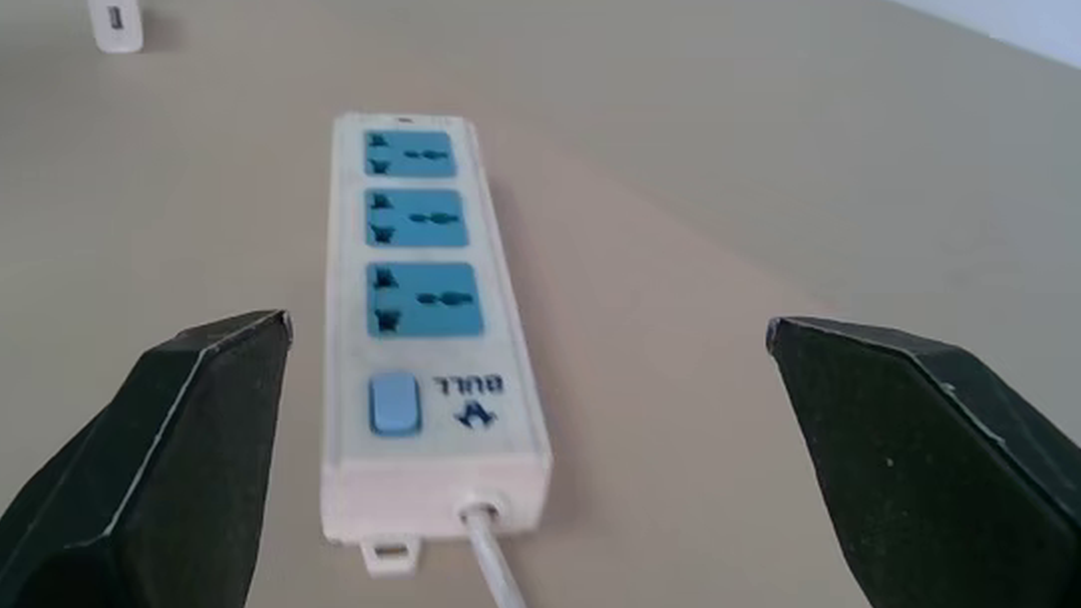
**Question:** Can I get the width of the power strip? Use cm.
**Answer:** 5.5

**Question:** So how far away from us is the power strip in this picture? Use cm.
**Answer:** 22.9

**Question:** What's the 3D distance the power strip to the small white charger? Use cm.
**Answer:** 27.4

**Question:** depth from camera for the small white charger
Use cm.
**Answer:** 39.2

